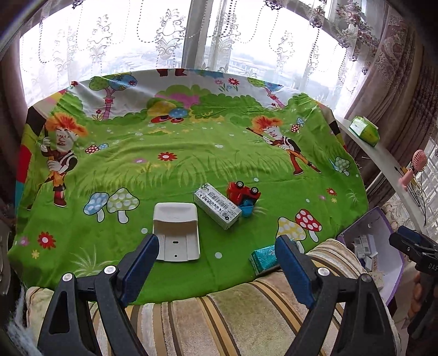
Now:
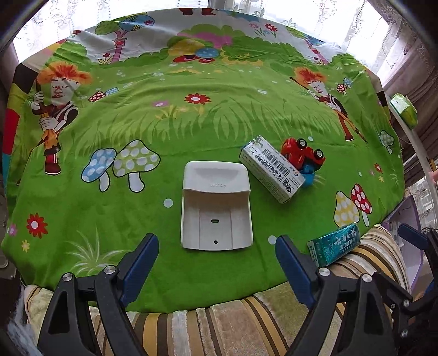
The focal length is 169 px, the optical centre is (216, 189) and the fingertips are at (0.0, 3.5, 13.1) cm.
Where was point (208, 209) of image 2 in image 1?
[171, 234]
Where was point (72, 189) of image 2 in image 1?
[75, 218]
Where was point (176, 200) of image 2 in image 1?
[149, 228]
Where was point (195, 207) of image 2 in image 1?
[162, 234]
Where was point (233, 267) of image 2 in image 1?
[189, 274]
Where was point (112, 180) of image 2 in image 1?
[106, 215]
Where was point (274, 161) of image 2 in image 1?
[217, 199]
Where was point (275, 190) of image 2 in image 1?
[218, 220]
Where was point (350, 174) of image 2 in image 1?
[296, 202]
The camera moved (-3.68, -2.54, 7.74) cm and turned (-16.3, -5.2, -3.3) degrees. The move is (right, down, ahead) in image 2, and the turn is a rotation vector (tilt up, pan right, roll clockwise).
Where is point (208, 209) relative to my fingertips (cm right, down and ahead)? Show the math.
Match in image 1: (171, 234)
Lens distortion: too large to triangulate
Estimated depth ≈ 16.2 cm
Right of the camera = (x - centre x) · depth / focal length = (208 - 216) · 16.2 / 169 = -0.8 cm
Down from the camera = (y - centre y) · depth / focal length = (209 - 189) · 16.2 / 169 = 1.9 cm
Offset = (right, down, depth) - fingertips = (-0.8, 1.9, 16.2) - (0.0, 3.5, 13.1) = (-0.8, -1.6, 3.1) cm
Would closing now pinch that exact spot? no
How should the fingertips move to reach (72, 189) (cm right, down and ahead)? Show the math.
Match in image 1: (75, 218)
Lens distortion: too large to triangulate
Estimated depth ≈ 14.6 cm
Right of the camera ≈ -17.1 cm
Down from the camera ≈ 0.0 cm
Offset = (right, down, depth) - fingertips = (-17.1, 0.0, 14.6) - (0.0, 3.5, 13.1) = (-17.1, -3.5, 1.5) cm
Would closing now pinch that exact spot? no
